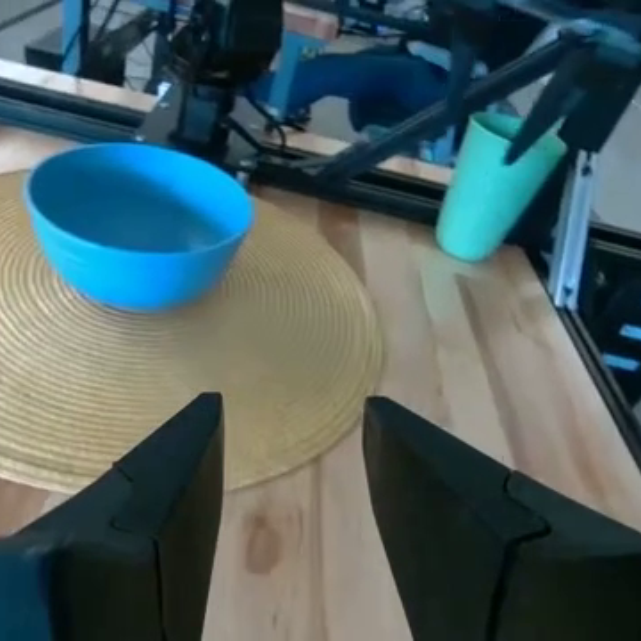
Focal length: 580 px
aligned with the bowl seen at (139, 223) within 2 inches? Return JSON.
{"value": false}
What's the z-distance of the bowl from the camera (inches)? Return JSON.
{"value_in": 17.6}
